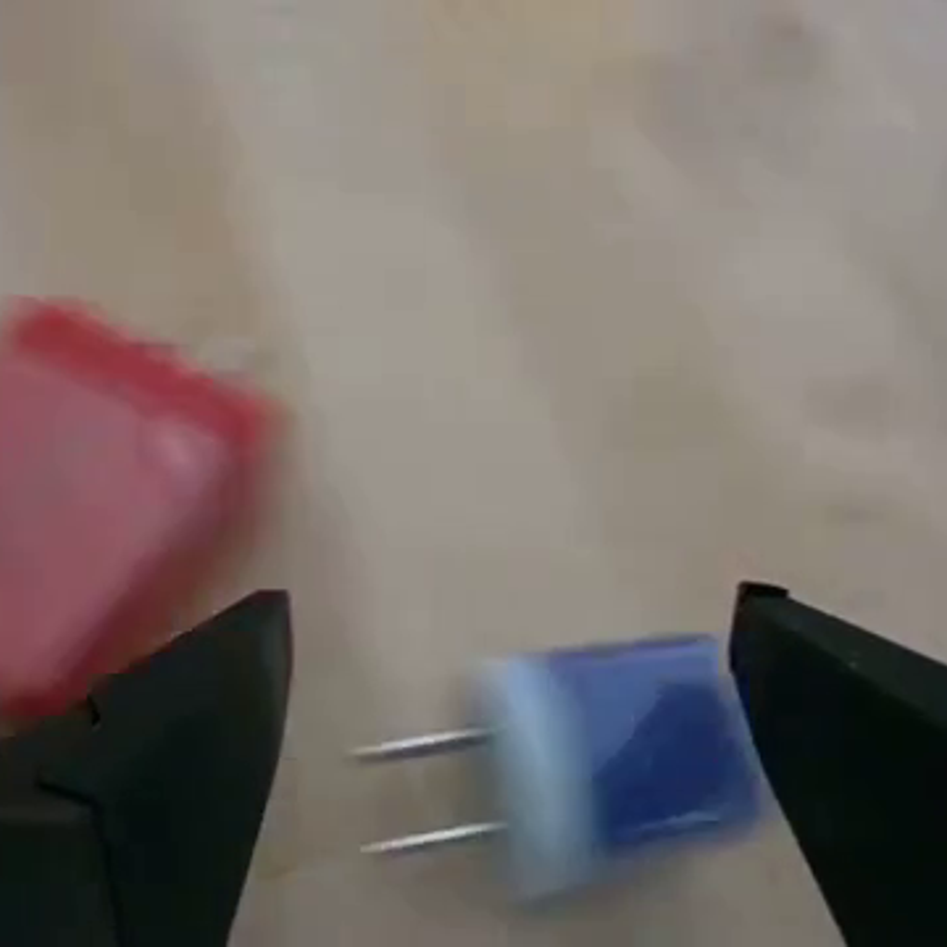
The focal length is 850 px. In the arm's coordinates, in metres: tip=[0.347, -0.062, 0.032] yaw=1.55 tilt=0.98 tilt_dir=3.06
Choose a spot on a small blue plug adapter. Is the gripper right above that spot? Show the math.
Small blue plug adapter: at (614, 758)
Going straight down, the gripper lands at: (493, 663)
Gap right in the picture ≈ 0.014 m
Gap up in the picture ≈ -0.015 m
Picture right, in the arm's axes = (cos(yaw), sin(yaw)) = (cos(1.55), sin(1.55)) = (0.021, 1.000)
Picture up, in the arm's axes = (-sin(yaw), cos(yaw)) = (-1.000, 0.021)
Move = gap right * picture right + gap up * picture up = 0.014 * (0.021, 1.000) + (-0.015) * (-1.000, 0.021) = (0.015, 0.014) m
New position = tip + move = (0.347, -0.062) + (0.015, 0.014) = (0.362, -0.048) m
Length of the move = sqrt(0.015^2 + 0.014^2) = 0.021 m
Lined up (within 0.02 m)? 0.021 >= 0.02, so no
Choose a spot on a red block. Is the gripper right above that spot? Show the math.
Red block: at (30, 501)
Going straight down, the gripper lands at: (493, 663)
Gap right in the picture ≈ -0.066 m
Gap up in the picture ≈ 0.017 m
Picture right, in the arm's axes = (cos(yaw), sin(yaw)) = (cos(1.55), sin(1.55)) = (0.021, 1.000)
Picture up, in the arm's axes = (-sin(yaw), cos(yaw)) = (-1.000, 0.021)
Move = gap right * picture right + gap up * picture up = -0.066 * (0.021, 1.000) + 0.017 * (-1.000, 0.021) = (-0.018, -0.066) m
New position = tip + move = (0.347, -0.062) + (-0.018, -0.066) = (0.329, -0.128) m
Length of the move = sqrt((-0.018)^2 + (-0.066)^2) = 0.068 m
Lined up (within 0.02 m)? 0.068 >= 0.02, so no
